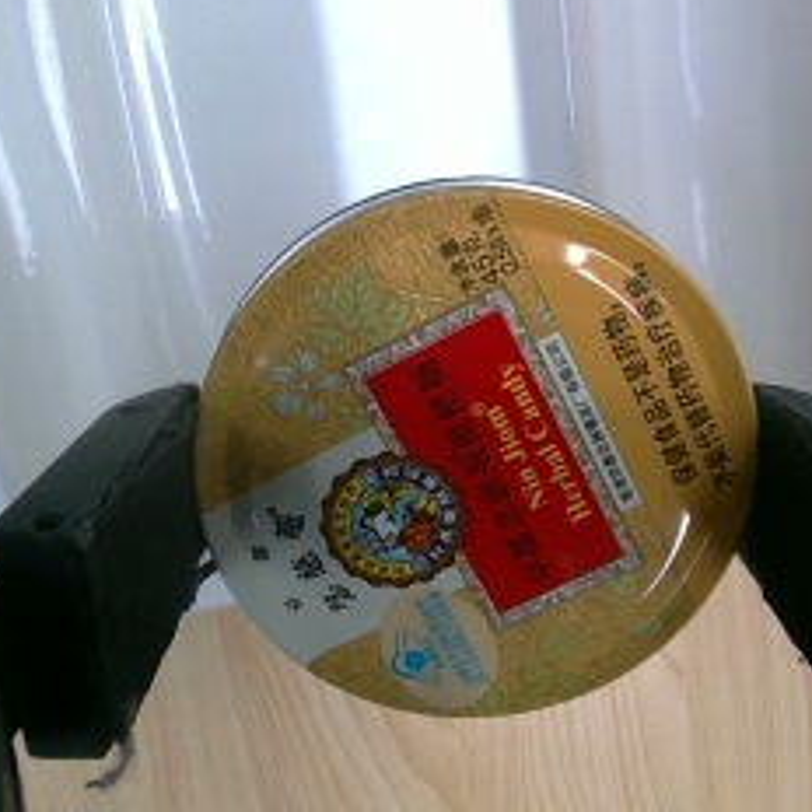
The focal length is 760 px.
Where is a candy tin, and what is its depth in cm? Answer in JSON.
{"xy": [477, 418], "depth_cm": 8.6}
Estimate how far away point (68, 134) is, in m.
0.247
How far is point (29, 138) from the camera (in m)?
0.246
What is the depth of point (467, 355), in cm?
8.5
